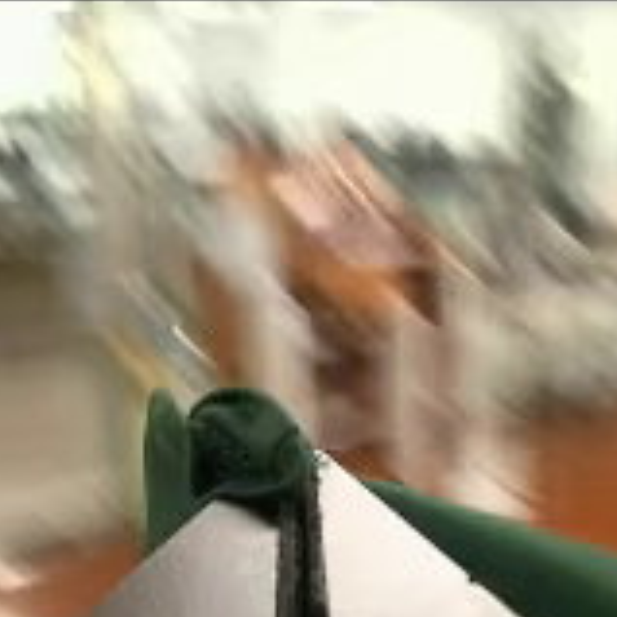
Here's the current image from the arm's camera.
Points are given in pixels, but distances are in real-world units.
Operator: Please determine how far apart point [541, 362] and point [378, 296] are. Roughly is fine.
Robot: ~0.8 meters.
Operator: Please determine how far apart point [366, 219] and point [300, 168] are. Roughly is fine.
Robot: ~0.2 meters.
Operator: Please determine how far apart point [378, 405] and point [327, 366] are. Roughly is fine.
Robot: ~0.2 meters.
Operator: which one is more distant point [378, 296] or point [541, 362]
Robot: Point [541, 362].
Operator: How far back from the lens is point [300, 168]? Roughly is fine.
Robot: ~2.5 meters.
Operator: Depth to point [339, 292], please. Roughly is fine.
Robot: ~2.5 meters.
